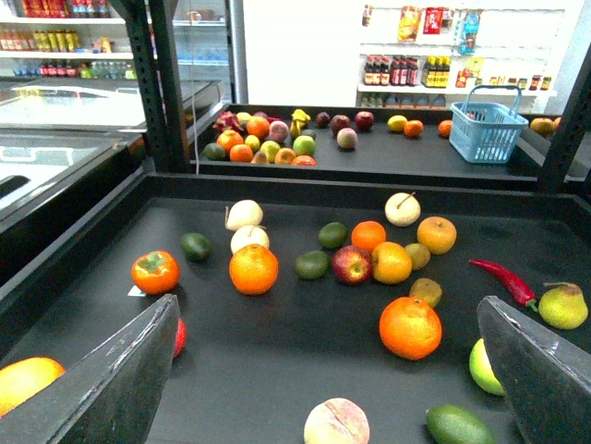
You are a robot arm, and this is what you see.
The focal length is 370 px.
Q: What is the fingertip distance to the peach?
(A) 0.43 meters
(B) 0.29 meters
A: A
